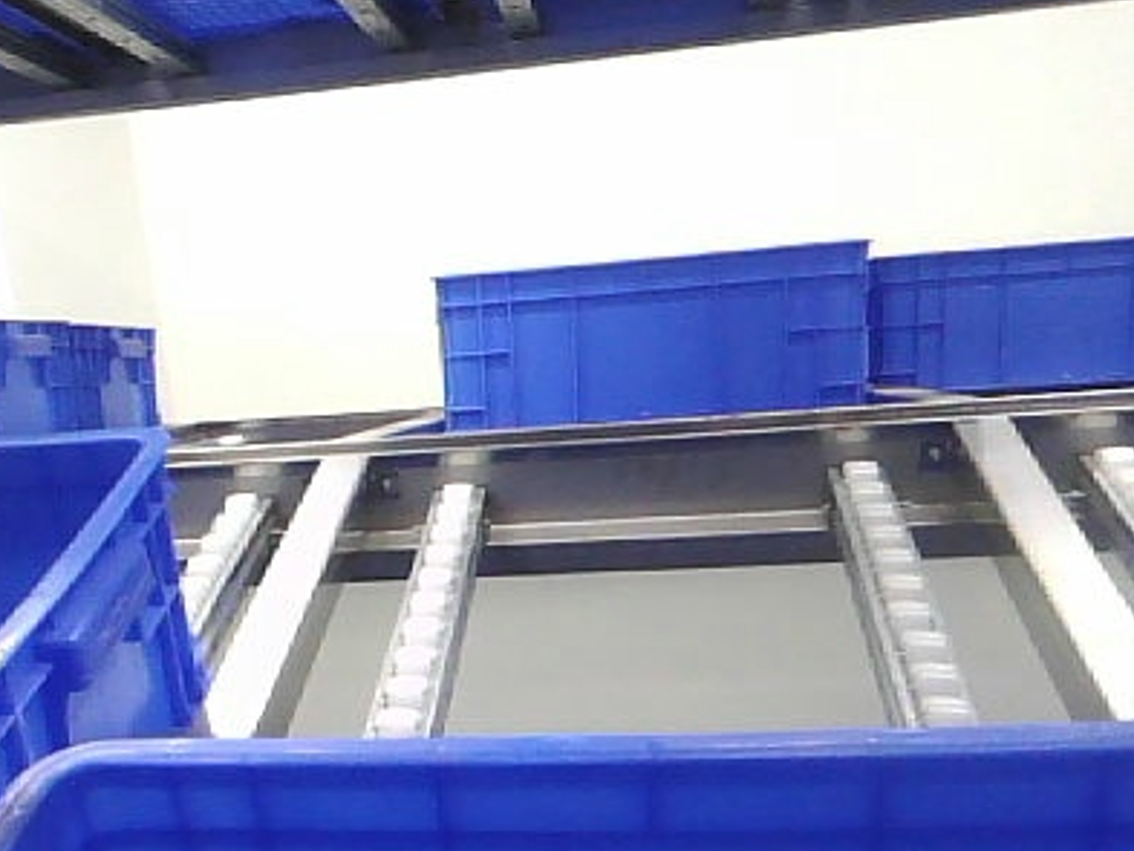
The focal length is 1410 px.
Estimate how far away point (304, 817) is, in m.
0.479
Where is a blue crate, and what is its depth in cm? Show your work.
Position in the image: (743, 330)
Edge pixels: (442, 354), (865, 321)
Span in pixels = sqrt((865 - 442)^2 + (354 - 321)^2) = 424 px
True span: about 40.1 cm
Distance = focal length * true span / span in pixels = 1410 * 40.1 / 424 = 133.4 cm
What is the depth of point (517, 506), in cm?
109.1
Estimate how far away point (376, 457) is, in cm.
109.8
